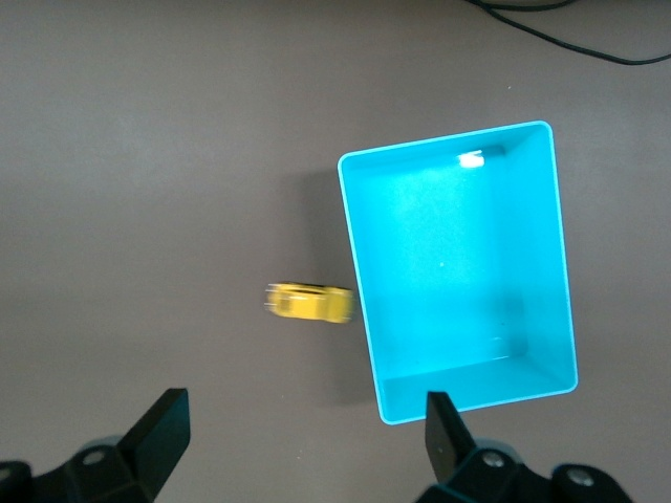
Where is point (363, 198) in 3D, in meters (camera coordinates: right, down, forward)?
(0.034, -0.073, 0.545)

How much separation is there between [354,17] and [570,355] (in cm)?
49.3

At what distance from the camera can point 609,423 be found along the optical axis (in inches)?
23.34

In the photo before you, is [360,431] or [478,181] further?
[360,431]

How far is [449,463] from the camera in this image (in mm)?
118

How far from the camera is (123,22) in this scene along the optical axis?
0.513m

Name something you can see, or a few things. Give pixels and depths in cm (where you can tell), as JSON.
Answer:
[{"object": "car", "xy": [307, 304], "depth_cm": 53.0}, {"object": "bin", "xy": [361, 271]}]

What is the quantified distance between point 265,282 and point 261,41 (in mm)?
316

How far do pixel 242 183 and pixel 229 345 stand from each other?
0.224 metres

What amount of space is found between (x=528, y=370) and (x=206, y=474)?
477 mm

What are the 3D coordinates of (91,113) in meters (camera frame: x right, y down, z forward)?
(-0.322, -0.182, 0.525)

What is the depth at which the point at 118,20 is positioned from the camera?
51.3cm

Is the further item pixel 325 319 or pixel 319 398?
pixel 319 398

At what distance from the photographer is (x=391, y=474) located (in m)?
0.594

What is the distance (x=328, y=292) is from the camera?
0.540 metres

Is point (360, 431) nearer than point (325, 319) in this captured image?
No

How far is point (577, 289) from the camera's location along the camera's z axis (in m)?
0.569

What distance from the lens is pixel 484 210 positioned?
21.72 inches
